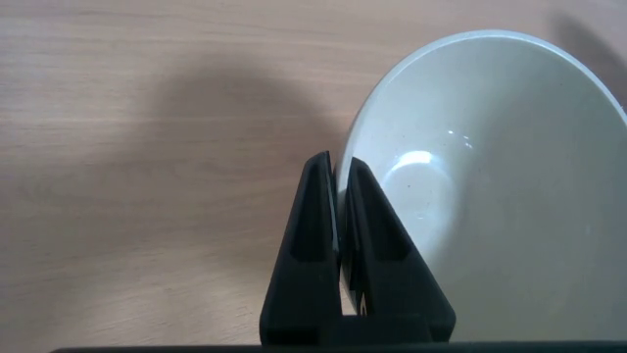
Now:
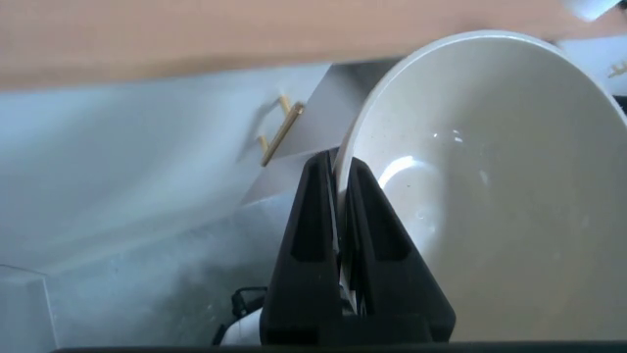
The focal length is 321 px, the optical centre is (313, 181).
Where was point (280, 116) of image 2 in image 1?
hidden
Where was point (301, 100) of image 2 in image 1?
hidden
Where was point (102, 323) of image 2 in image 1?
out of view
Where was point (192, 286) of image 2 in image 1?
out of view
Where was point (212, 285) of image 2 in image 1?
out of view
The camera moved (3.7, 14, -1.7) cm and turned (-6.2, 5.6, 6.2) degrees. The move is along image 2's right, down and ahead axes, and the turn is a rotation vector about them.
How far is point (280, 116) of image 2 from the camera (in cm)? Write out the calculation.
Match in image 1: hidden, so can't triangulate
Estimated depth ≈ 36.8 cm
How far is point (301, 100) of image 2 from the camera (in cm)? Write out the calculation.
Match in image 1: hidden, so can't triangulate
Estimated depth ≈ 35.3 cm
